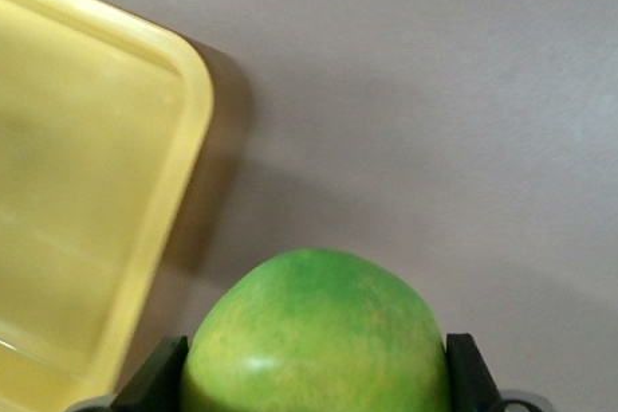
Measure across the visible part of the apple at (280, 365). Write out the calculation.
Actual span ≈ 7.0 cm
Endpoints: (185, 365), (445, 365)
Apparent span = 445 - 185 = 260 px
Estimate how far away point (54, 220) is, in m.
0.33
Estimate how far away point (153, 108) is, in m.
0.31
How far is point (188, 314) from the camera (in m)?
0.33
